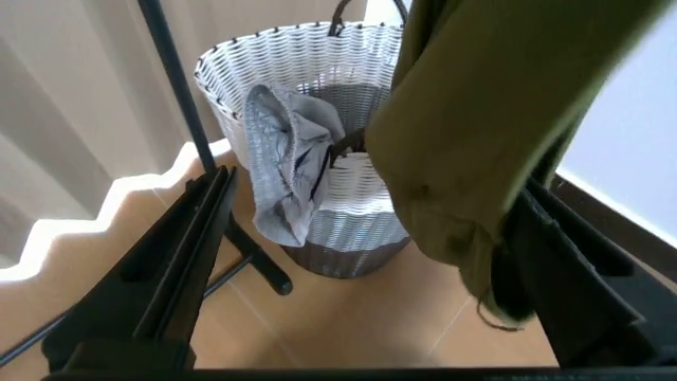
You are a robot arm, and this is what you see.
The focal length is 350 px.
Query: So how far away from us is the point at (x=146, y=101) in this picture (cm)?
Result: The point at (x=146, y=101) sits about 75.8 cm away.
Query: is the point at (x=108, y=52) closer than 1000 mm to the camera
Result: yes
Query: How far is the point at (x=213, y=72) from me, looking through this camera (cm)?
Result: 55.5 cm from the camera.
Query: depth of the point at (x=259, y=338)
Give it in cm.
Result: The depth is 72.0 cm.
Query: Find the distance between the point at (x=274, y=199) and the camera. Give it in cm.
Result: 44.7 cm from the camera.
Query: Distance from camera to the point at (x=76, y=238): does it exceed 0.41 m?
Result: yes
